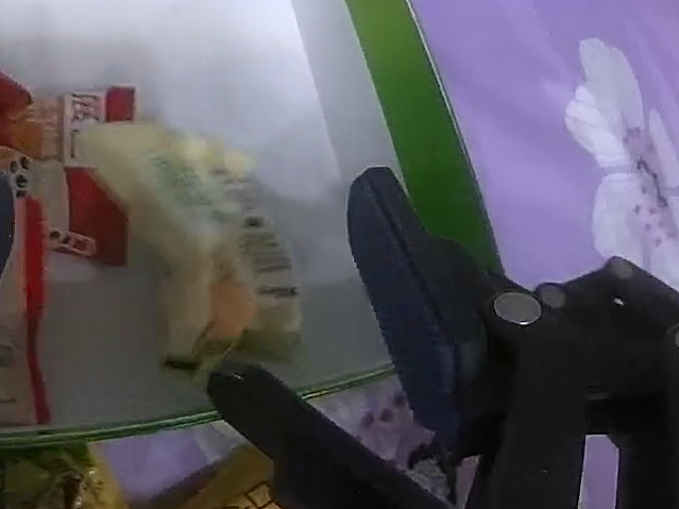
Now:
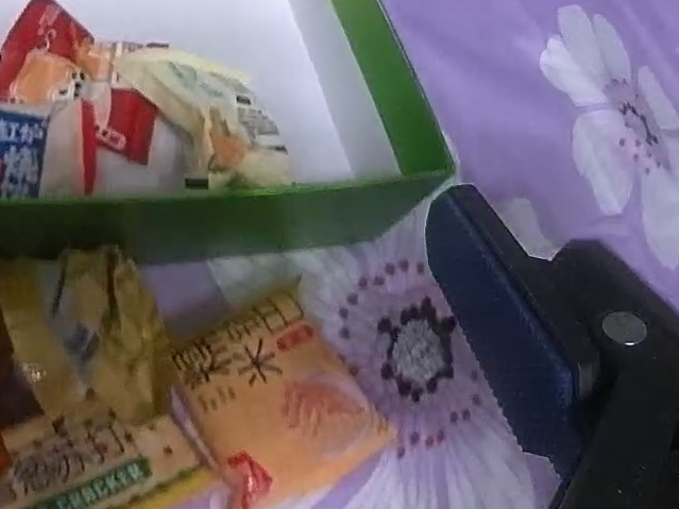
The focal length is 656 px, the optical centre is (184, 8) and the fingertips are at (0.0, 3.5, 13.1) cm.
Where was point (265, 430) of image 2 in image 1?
out of view
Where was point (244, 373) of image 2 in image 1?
out of view
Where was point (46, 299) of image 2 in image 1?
out of view
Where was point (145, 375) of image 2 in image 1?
out of view
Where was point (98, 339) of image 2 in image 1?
out of view
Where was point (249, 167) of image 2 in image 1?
[255, 316]
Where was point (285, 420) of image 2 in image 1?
out of view
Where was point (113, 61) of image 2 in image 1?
[63, 128]
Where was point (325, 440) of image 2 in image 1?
out of view
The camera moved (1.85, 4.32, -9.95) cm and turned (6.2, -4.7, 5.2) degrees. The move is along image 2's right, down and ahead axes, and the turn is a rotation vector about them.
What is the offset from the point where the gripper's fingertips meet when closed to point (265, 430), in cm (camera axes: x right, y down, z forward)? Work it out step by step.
Match in image 1: out of view, so can't triangulate
Depth by eye: about 20.0 cm
Right of the camera: about 2.9 cm
Down from the camera: about 15.3 cm
From the fingertips = (right, down, depth) - fingertips = (2.9, 15.3, 20.0) - (0.0, 3.5, 13.1) = (2.9, 11.8, 6.9) cm
Between the fingers? no
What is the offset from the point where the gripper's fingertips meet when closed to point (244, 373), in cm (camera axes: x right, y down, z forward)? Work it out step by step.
Match in image 1: out of view, so can't triangulate
Depth by eye: about 21.6 cm
Right of the camera: about 2.3 cm
Down from the camera: about 13.6 cm
From the fingertips = (right, down, depth) - fingertips = (2.3, 13.6, 21.6) - (0.0, 3.5, 13.1) = (2.3, 10.1, 8.5) cm
Between the fingers? no
